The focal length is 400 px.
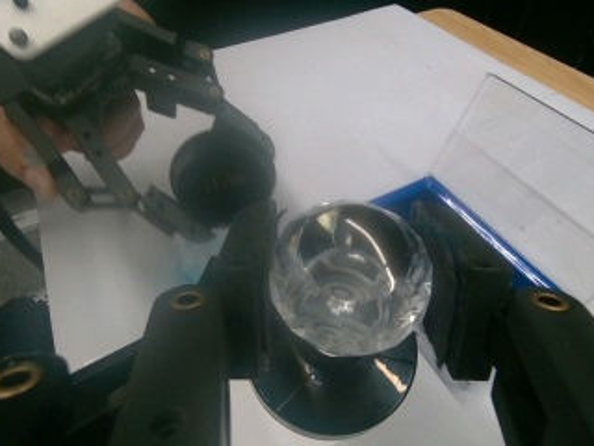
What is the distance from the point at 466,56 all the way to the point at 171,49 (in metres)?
0.382

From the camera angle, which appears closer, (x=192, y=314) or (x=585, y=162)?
(x=192, y=314)

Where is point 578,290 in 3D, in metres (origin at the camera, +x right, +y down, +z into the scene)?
(0.182, 0.044, 0.254)

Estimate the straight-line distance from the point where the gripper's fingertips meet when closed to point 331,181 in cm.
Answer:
22.5

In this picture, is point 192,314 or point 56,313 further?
point 56,313

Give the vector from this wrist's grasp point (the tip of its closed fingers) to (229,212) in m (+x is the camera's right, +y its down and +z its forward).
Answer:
(-0.048, -0.012, 0.100)

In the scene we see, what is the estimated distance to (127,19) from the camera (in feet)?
0.682

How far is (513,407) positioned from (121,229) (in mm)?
292

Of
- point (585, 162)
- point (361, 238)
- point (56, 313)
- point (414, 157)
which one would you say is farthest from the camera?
point (414, 157)

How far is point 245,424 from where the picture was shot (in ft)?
0.688

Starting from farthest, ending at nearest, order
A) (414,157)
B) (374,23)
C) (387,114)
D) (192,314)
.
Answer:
(374,23) > (387,114) > (414,157) > (192,314)

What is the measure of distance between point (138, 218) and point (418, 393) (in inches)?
9.08

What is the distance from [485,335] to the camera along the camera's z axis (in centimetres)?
7.7

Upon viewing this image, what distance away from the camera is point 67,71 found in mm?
185

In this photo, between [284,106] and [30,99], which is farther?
[284,106]

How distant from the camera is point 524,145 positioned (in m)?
0.254

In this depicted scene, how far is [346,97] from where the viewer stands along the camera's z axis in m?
0.416

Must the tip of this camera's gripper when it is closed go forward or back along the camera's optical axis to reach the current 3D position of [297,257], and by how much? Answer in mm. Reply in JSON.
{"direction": "back", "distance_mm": 23}

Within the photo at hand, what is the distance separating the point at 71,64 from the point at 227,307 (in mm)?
162

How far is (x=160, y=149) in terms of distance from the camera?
36.7cm

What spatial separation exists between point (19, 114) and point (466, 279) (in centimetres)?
20.2

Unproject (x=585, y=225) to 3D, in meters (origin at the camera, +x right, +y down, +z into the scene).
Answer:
(0.179, 0.002, 0.242)

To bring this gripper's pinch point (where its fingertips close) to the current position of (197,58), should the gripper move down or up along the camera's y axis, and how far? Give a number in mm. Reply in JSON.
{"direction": "up", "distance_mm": 96}

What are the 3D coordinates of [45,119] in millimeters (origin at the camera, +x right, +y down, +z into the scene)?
(-121, -50, 197)

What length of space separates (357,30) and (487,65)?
0.559 feet

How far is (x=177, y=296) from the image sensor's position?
7.3 cm

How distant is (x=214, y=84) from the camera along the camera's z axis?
0.226m
